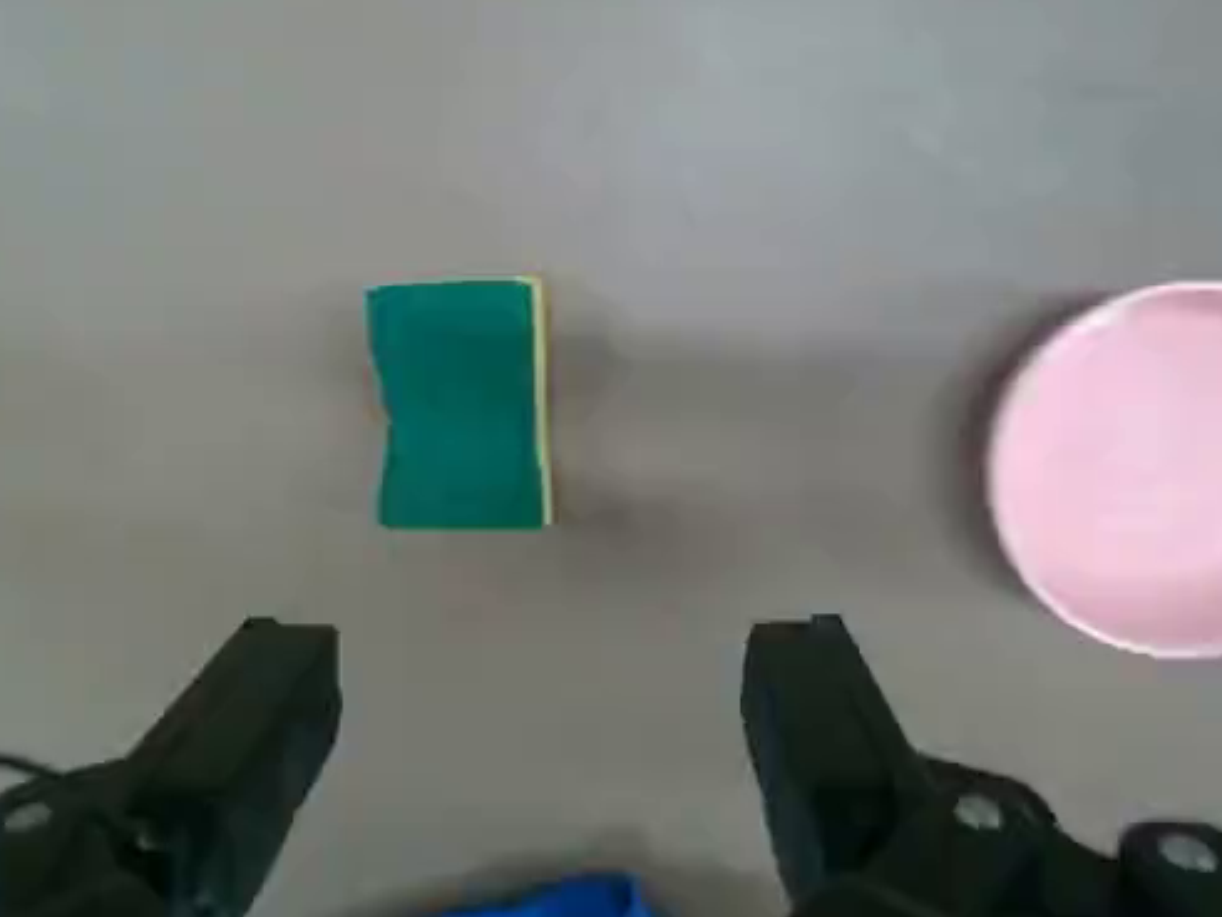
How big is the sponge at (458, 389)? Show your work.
Physical size ≈ 10.1 cm
Edges: (454, 281), (464, 529)
Size in pixels = sqrt((464 - 454)^2 + (529 - 281)^2) = 248 px
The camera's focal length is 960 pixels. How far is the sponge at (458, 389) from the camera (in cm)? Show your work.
Depth = focal length * physical size / size in pixels = 960 * 10.1 / 248 = 39.1 cm
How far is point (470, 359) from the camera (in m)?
0.386
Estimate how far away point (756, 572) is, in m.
0.406
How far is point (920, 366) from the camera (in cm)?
38.8
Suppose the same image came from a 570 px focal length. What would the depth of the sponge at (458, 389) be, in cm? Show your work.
Depth = focal length * physical size / size in pixels = 570 * 10.1 / 248 = 23.2 cm
